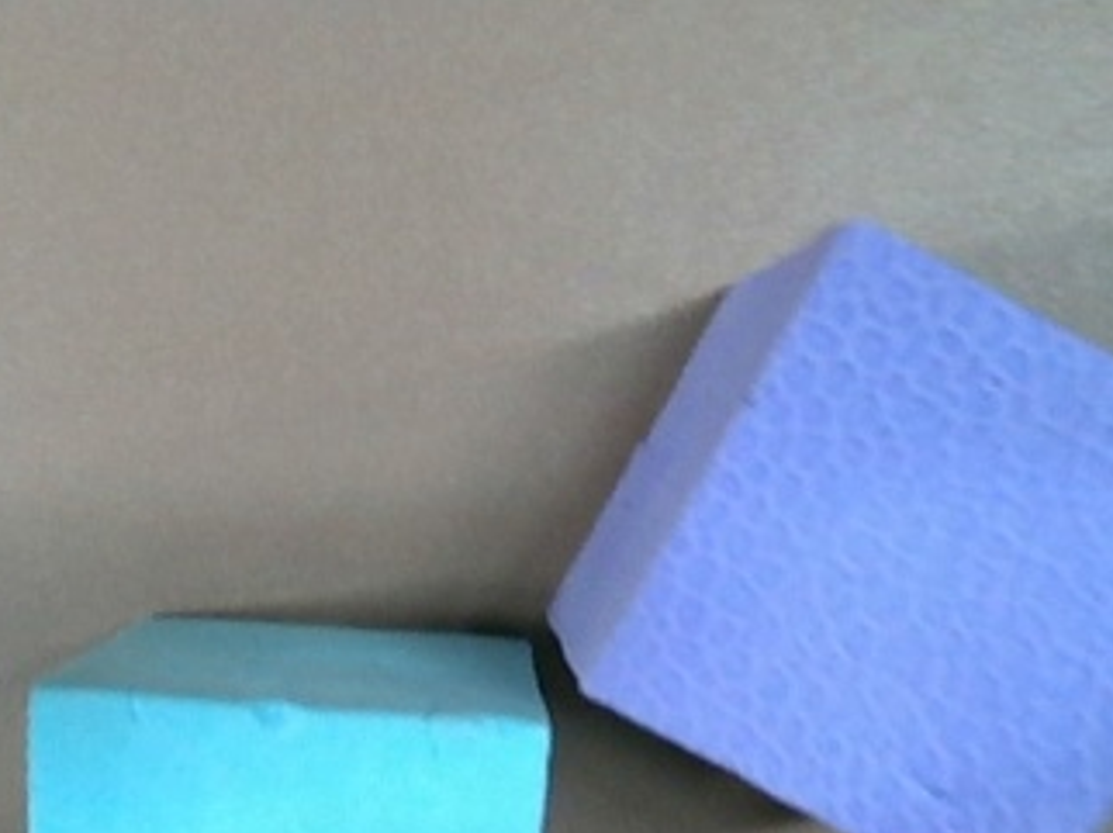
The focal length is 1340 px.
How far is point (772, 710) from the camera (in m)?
0.15
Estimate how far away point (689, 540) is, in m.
0.15
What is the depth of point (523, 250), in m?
0.20
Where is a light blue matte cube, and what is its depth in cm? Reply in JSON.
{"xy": [281, 817], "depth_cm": 15.7}
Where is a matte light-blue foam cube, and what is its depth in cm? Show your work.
Location: (921, 565)
Opposite edges: (794, 804), (1064, 330)
Size in the image = sqrt((1064 - 794)^2 + (804 - 330)^2) = 546 px
Actual size: about 5.9 cm
Depth = focal length * actual size / size in the image = 1340 * 5.9 / 546 = 14.5 cm
